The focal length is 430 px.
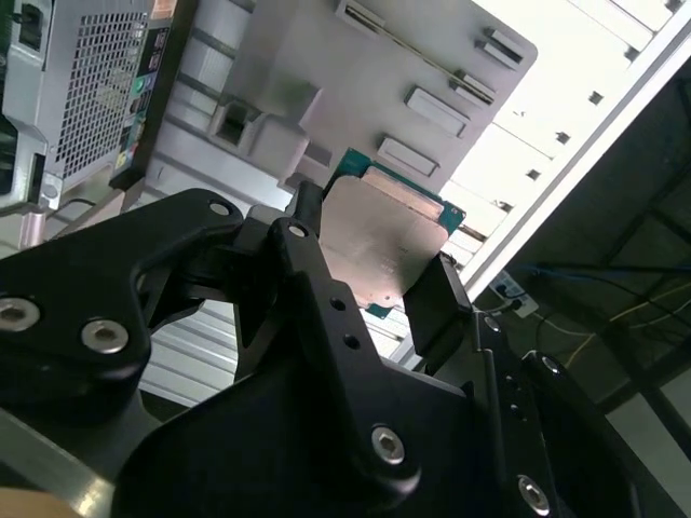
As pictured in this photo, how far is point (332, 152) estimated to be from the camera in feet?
1.294

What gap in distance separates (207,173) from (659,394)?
4.565ft

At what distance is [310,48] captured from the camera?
0.351m

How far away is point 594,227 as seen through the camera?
4.250ft

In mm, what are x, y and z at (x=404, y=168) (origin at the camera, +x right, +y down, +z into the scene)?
(55, -80, 387)

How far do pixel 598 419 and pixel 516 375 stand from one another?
23 mm

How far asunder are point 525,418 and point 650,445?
1.938 metres

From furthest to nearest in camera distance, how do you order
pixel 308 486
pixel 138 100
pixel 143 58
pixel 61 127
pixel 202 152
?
1. pixel 202 152
2. pixel 138 100
3. pixel 143 58
4. pixel 61 127
5. pixel 308 486

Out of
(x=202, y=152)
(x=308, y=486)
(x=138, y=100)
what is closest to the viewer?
(x=308, y=486)

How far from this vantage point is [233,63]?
0.361 metres

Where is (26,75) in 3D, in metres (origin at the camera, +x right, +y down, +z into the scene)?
(-0.161, -0.092, 0.214)

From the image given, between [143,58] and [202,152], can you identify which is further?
[202,152]

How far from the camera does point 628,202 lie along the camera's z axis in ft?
4.101

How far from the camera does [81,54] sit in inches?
9.41

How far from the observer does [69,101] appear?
249 mm

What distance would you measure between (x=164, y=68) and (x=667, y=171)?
1368mm

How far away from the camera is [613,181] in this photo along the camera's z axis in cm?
122.5

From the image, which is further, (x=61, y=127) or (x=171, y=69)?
(x=171, y=69)

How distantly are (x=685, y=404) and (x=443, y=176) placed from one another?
131.7 centimetres

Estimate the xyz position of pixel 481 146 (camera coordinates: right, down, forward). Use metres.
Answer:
(0.126, -0.102, 0.392)

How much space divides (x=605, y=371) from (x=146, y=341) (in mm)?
1935

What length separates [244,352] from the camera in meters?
0.098

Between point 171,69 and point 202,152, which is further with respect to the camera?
point 202,152
